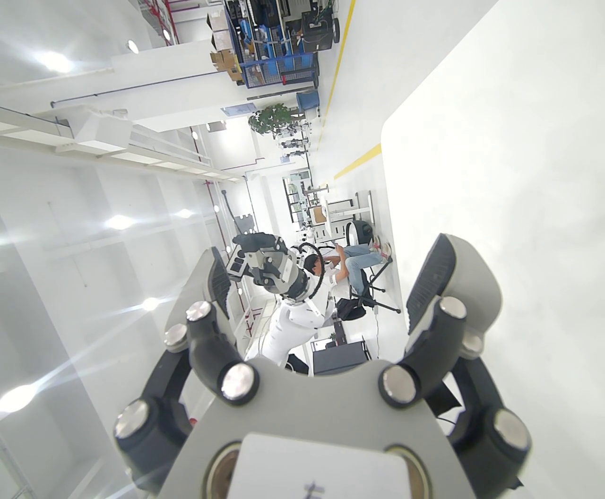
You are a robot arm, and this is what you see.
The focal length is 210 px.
The z-distance from the camera to the spot at (540,364) is 0.23 meters.
Along the camera's viewing axis, the spot at (280,109) is 5.23 meters out.
From the camera, the spot at (191,114) is more distant than the spot at (374,218) by 1.81 meters.
Measured from the camera, the spot at (529,50) is 0.18 meters away.
